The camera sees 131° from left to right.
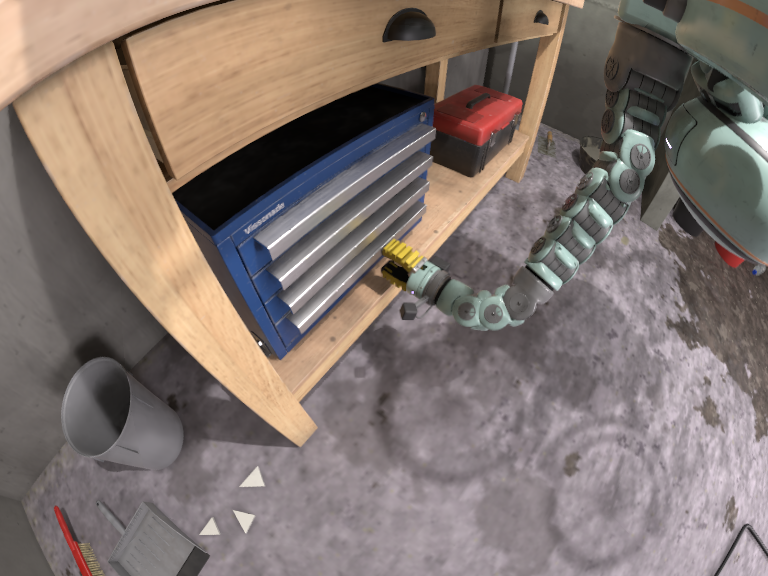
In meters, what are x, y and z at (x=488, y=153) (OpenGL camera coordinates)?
(0.336, 0.432, -0.982)

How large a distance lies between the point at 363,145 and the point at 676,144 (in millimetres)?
509

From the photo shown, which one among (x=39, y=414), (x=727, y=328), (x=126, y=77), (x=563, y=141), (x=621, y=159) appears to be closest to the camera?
(x=126, y=77)

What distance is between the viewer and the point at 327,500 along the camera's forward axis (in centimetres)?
66.7

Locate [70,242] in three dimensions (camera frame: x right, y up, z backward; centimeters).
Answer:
(-71.9, 10.4, -52.4)

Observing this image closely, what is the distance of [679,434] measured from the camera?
0.70 meters

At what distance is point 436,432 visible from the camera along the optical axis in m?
0.77

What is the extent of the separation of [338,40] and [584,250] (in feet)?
1.54

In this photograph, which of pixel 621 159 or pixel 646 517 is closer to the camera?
pixel 621 159

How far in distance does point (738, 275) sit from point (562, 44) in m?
1.67

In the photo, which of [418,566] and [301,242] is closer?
[301,242]

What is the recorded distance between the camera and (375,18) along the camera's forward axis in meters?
0.27

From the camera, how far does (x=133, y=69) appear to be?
0.455 ft

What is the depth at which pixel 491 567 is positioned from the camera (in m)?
0.56

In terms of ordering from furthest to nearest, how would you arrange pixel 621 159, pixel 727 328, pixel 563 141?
pixel 563 141
pixel 727 328
pixel 621 159

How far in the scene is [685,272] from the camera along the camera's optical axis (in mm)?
1105

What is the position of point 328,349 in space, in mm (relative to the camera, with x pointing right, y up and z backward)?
(-108, -120, -640)

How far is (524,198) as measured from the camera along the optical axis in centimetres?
132.8

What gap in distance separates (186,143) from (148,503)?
891mm

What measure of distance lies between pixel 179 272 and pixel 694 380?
1.45 m

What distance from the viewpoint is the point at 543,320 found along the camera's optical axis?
966mm

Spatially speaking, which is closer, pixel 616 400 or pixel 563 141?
pixel 616 400

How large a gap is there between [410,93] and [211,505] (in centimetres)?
105.6
